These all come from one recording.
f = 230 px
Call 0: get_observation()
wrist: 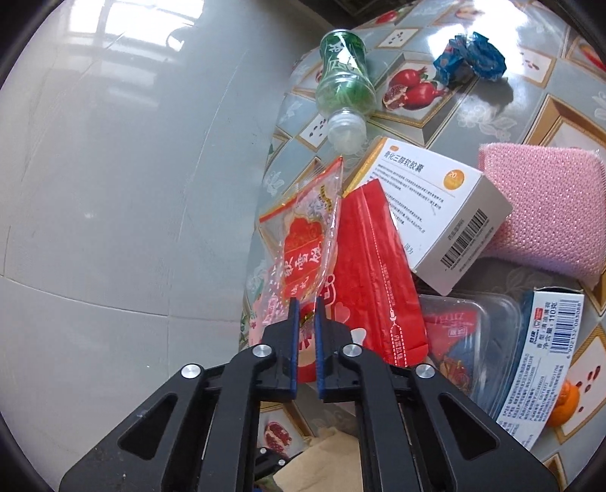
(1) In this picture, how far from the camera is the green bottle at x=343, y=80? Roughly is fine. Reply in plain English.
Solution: Measured from the camera, the green bottle at x=343, y=80 is 198 mm away.
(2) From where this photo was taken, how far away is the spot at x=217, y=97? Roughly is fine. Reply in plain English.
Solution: The camera is separated from the spot at x=217, y=97 by 354 mm.
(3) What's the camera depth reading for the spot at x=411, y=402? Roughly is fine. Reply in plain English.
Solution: In camera coordinates, the spot at x=411, y=402 has a depth of 61 mm.
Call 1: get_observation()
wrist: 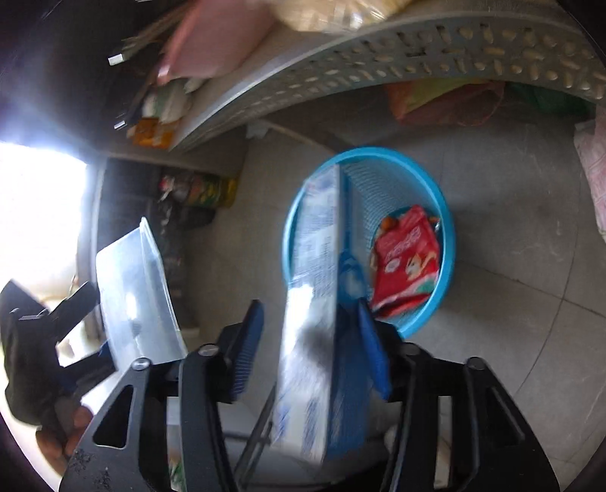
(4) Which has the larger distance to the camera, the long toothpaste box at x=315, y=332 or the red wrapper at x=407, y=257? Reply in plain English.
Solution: Of the pair the long toothpaste box at x=315, y=332 and the red wrapper at x=407, y=257, the one farther out is the red wrapper.
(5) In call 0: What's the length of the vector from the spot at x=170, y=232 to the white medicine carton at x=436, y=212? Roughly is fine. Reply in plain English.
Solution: As the crow flies, the spot at x=170, y=232 to the white medicine carton at x=436, y=212 is 325 mm.
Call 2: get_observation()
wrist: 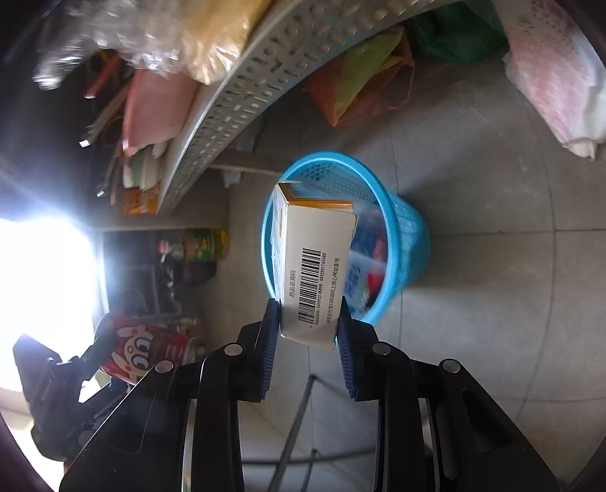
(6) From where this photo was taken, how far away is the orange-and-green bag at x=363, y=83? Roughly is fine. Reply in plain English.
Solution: From the viewpoint of this photo, the orange-and-green bag at x=363, y=83 is 319 mm away.
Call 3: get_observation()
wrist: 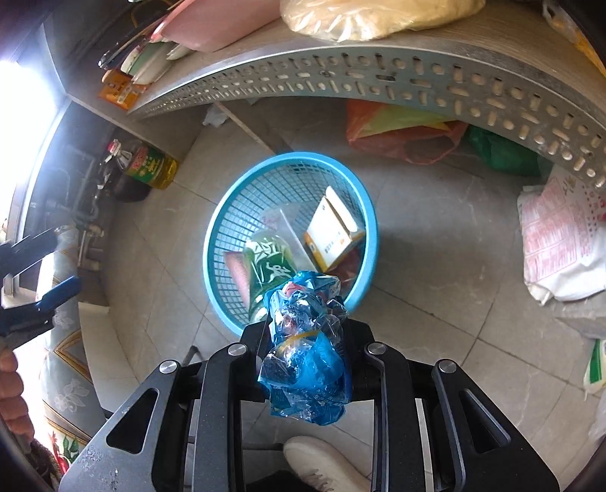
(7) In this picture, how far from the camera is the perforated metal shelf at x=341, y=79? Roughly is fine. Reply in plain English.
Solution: The distance from the camera to the perforated metal shelf at x=341, y=79 comes out to 152 mm.
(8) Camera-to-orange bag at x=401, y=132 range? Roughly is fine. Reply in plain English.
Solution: The depth of the orange bag at x=401, y=132 is 359 mm.
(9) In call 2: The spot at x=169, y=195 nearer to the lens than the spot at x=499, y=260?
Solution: no
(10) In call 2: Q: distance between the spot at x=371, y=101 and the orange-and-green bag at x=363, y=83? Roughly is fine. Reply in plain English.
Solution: Going straight from the spot at x=371, y=101 to the orange-and-green bag at x=363, y=83 covers 42 mm.
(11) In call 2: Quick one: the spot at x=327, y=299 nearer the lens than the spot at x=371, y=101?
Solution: yes
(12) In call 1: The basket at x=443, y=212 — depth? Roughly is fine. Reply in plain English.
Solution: The distance from the camera to the basket at x=443, y=212 comes out to 200 mm.
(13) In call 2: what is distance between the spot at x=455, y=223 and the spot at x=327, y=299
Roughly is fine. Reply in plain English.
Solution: The estimated distance from the spot at x=327, y=299 to the spot at x=455, y=223 is 335 mm.
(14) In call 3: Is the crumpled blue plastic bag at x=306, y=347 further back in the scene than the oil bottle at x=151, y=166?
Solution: no
